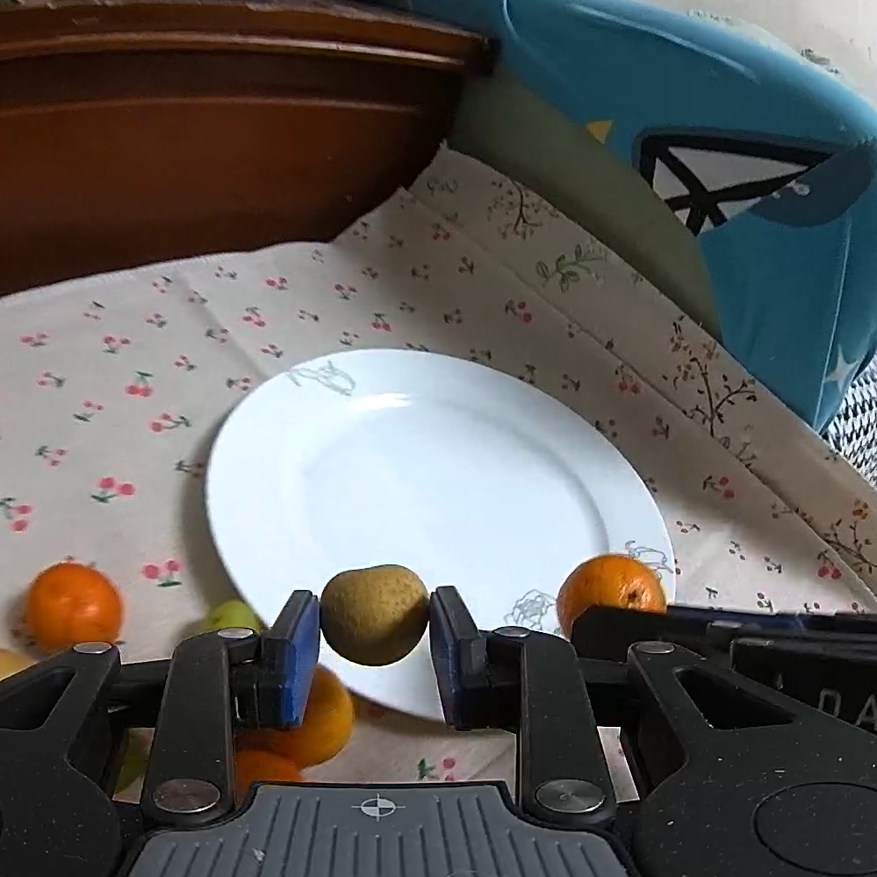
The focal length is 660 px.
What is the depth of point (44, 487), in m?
0.24
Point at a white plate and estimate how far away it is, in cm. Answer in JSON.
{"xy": [444, 468], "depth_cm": 30.4}
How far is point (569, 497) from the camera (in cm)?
30.6
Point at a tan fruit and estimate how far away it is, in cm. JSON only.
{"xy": [370, 610], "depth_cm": 14.0}
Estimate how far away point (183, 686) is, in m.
0.08
